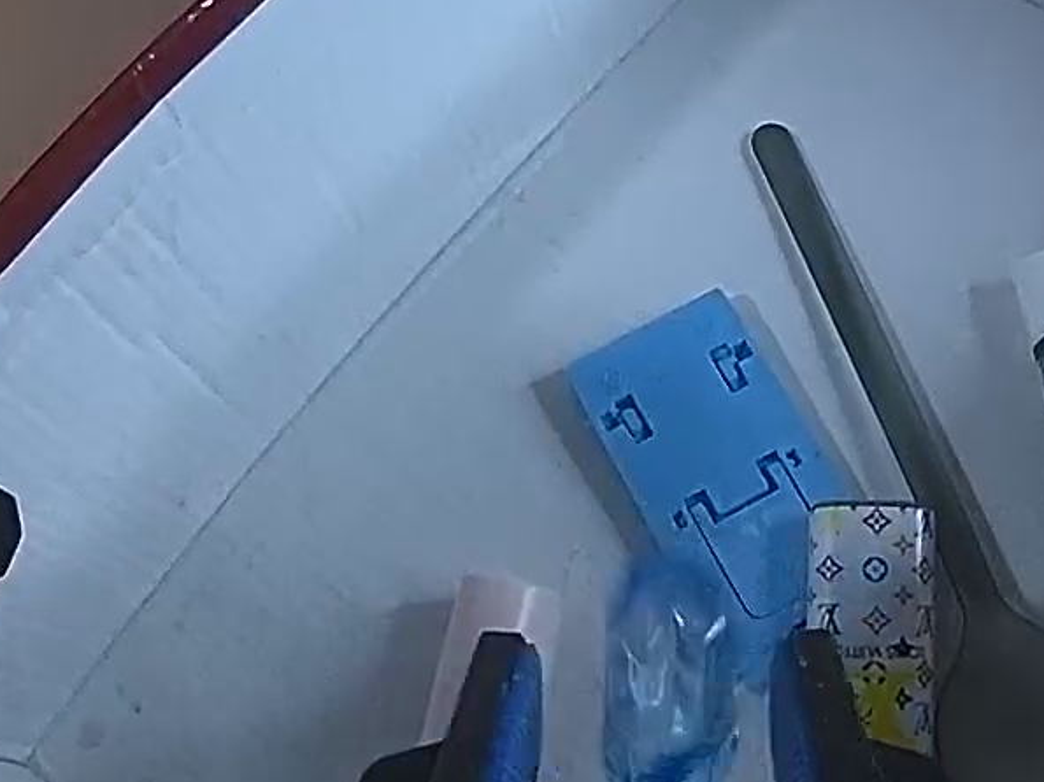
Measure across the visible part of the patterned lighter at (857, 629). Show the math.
Real size ≈ 2.2 cm
Opposite edges: (811, 629), (934, 629)
Size in pixels = 934 - 811 = 123 px
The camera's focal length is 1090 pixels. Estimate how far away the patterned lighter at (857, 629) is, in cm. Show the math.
Distance from the camera = focal length · real size / size in pixels = 1090 · 2.2 / 123 = 19.5 cm
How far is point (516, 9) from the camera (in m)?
0.216
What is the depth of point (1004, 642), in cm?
18.6
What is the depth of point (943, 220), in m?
0.233
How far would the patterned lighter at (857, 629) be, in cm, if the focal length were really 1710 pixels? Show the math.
Distance from the camera = focal length · real size / size in pixels = 1710 · 2.2 / 123 = 30.6 cm
